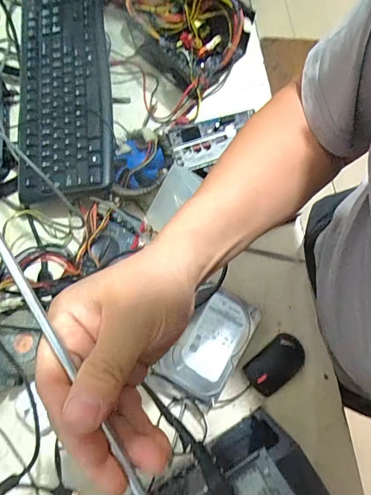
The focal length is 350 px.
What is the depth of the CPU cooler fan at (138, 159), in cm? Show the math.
Opposite edges: (137, 130), (137, 196)
Actual size ≈ 10.3 cm
Size in the image = 196 - 130 = 66 px
Distance = focal length · actual size / size in the image = 350 · 10.3 / 66 = 54.6 cm
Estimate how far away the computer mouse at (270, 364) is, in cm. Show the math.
Opposite edges: (252, 386), (300, 342)
Actual size ≈ 9.6 cm
Size in the image = √((300 - 252)² + (386 - 342)²) = 65 px
Distance = focal length · actual size / size in the image = 350 · 9.6 / 65 = 51.7 cm
